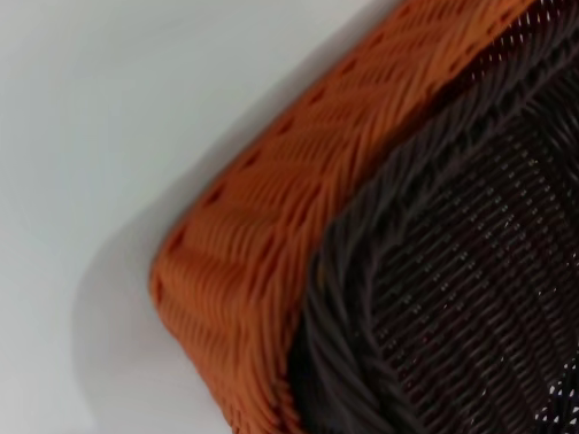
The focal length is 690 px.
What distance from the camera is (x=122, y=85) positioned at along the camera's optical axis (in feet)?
0.795

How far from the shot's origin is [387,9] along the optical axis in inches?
13.64

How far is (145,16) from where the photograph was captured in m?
0.242

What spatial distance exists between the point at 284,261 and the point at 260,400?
1.54 inches

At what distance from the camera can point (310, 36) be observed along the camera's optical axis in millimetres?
309

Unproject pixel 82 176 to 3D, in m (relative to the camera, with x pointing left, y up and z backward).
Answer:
(0.072, 0.014, -0.240)

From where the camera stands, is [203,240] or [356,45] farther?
[356,45]

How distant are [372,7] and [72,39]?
0.537 ft

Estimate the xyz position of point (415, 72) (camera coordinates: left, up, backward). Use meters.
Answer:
(-0.043, 0.049, -0.237)

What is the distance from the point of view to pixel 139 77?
0.809 ft

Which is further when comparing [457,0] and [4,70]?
[457,0]

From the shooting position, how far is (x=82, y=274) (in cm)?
25.1

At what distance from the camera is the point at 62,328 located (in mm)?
251

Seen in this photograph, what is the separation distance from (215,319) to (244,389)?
0.096 feet

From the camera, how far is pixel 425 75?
23.9cm

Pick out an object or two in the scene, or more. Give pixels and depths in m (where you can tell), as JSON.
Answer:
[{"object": "brown basket", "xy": [476, 255]}, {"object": "orange basket", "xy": [280, 231], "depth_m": 0.210}]

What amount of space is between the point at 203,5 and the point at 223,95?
0.037 metres
